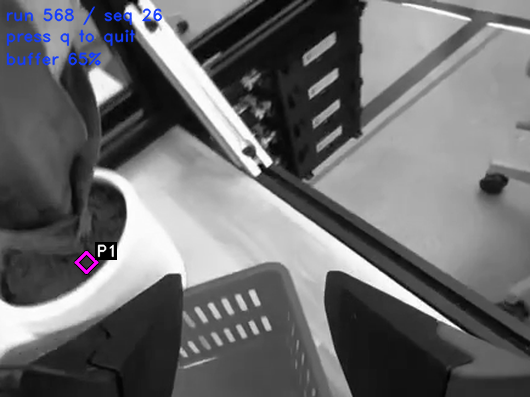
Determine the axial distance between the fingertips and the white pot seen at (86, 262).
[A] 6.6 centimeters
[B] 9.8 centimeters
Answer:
B
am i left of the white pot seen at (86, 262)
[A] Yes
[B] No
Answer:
B
